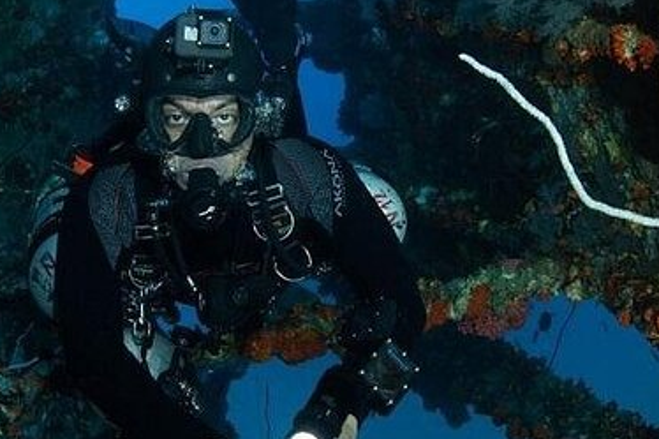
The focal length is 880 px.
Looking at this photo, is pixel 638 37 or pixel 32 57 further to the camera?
pixel 32 57

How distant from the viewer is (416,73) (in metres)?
7.69

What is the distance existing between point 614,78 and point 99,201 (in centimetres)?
248

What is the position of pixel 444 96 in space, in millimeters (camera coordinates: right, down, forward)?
(956, -1031, 7468)

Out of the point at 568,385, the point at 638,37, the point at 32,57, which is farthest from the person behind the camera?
the point at 32,57

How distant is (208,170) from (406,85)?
4.40 metres

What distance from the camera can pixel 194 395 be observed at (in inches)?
160

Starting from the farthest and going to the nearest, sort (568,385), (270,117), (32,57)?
(32,57), (568,385), (270,117)

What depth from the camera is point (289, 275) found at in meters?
4.05

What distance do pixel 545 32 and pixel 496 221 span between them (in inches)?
59.0

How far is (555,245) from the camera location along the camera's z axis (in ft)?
17.8

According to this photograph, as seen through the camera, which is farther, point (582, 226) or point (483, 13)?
point (483, 13)

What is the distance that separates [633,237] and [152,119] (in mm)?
2478

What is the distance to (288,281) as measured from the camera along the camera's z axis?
4.13 meters

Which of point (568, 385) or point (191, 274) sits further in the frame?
point (568, 385)

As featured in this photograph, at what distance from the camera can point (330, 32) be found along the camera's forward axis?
9.66 meters

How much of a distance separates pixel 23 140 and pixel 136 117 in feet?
10.6

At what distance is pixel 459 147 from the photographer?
7378 mm

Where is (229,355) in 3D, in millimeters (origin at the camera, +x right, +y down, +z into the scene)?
(-531, 720, 4671)

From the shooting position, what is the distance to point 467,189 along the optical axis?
7130 millimetres

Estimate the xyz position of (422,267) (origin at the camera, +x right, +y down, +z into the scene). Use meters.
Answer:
(0.80, 0.42, 7.85)

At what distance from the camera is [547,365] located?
6.18 m

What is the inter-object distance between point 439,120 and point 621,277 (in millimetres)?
3186
